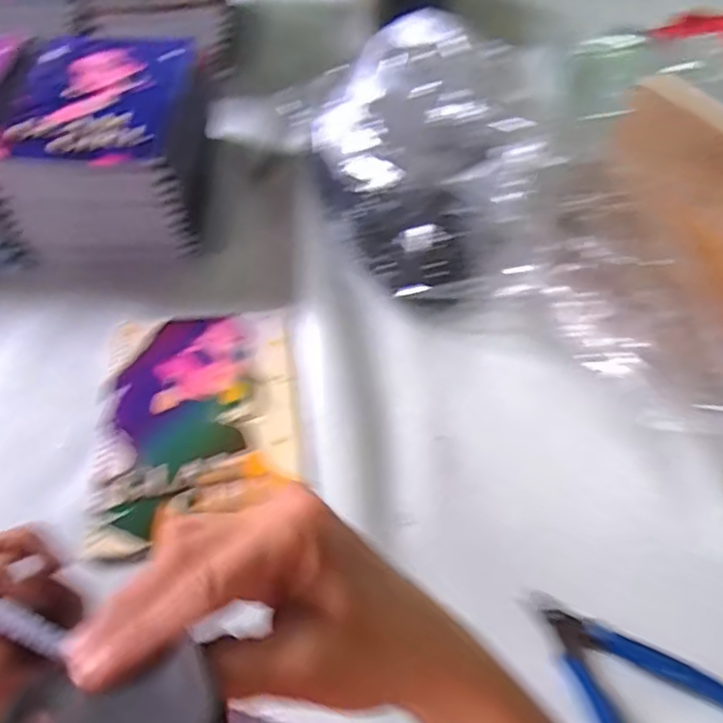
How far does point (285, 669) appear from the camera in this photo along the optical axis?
211mm

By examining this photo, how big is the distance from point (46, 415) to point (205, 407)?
0.403 feet

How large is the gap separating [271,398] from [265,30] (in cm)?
58.1

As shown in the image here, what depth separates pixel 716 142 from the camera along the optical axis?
50.6 centimetres

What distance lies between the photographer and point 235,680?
0.20 meters

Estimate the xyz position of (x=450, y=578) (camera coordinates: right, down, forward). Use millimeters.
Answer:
(52, 133, 435)

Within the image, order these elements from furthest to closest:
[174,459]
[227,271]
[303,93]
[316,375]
1. [303,93]
2. [227,271]
3. [316,375]
4. [174,459]

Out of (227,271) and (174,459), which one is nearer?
(174,459)

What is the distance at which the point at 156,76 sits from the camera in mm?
562

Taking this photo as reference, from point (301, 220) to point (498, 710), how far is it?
446 mm

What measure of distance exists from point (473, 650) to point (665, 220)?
1.390 ft

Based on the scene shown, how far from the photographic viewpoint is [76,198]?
20.33 inches

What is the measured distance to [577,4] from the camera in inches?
44.31

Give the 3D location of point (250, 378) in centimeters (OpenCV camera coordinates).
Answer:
(-8.7, 1.2, 50.6)

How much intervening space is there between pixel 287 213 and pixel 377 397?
20.9 cm

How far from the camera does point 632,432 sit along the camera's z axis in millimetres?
495

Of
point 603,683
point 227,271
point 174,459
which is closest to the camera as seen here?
point 603,683

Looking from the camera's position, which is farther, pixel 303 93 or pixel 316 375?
pixel 303 93

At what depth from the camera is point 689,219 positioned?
539mm

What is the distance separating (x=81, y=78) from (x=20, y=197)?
123 millimetres

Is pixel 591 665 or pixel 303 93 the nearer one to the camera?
pixel 591 665

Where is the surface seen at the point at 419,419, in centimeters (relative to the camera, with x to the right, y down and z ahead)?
(4.0, 4.2, 50.3)

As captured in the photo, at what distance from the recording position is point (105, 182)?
19.64 inches
